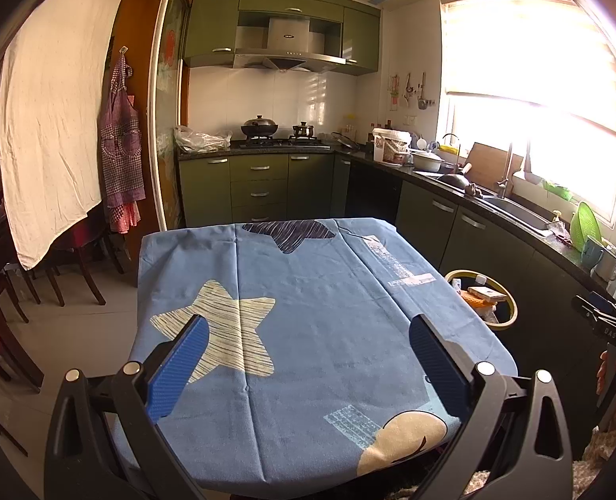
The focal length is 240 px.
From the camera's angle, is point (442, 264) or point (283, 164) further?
point (283, 164)

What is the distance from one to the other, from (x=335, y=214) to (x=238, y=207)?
84.6 cm

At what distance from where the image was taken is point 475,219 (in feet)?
2.684

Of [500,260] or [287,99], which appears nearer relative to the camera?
[500,260]

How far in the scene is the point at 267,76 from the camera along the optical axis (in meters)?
1.905

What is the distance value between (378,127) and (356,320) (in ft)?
7.163

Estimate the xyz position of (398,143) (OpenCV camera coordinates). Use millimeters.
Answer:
(550, -649, 1310)

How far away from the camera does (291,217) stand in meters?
2.130

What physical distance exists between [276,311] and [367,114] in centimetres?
239.8

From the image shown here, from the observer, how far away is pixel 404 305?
403mm

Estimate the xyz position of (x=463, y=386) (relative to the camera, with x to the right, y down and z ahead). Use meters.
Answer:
(0.052, 0.046, 0.059)

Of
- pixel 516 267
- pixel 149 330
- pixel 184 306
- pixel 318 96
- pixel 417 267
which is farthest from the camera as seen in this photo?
pixel 318 96

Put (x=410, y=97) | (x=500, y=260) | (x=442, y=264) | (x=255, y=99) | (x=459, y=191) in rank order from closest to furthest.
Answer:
(x=500, y=260) → (x=459, y=191) → (x=442, y=264) → (x=410, y=97) → (x=255, y=99)

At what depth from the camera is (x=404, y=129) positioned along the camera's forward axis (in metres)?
1.818

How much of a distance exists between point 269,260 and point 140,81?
1.267 metres

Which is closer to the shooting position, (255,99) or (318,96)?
(255,99)

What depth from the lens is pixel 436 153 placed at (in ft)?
4.978

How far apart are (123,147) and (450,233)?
167.5 centimetres

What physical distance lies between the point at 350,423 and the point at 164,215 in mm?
1473

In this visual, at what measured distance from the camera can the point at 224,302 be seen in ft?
1.279

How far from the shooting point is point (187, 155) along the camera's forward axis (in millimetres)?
1584

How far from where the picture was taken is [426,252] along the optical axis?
3.717 ft

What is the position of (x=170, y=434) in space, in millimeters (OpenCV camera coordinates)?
(-154, 207, 180)
